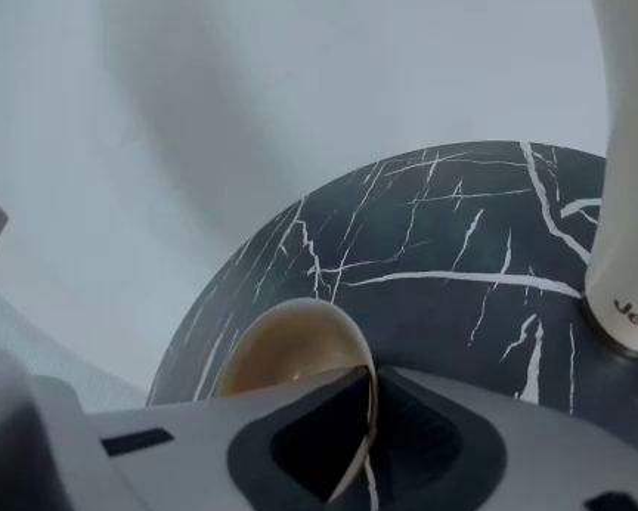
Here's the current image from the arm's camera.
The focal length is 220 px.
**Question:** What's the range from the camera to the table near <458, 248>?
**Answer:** Looks like 15.3 cm.

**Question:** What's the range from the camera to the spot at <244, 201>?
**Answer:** Looks like 47.1 cm.

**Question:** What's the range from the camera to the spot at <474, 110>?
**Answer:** Looks like 25.4 cm.

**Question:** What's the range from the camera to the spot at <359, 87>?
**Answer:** Looks like 29.7 cm.

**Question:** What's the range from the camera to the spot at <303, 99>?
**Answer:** Looks like 32.4 cm.

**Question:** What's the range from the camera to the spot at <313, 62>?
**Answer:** Looks like 28.2 cm.

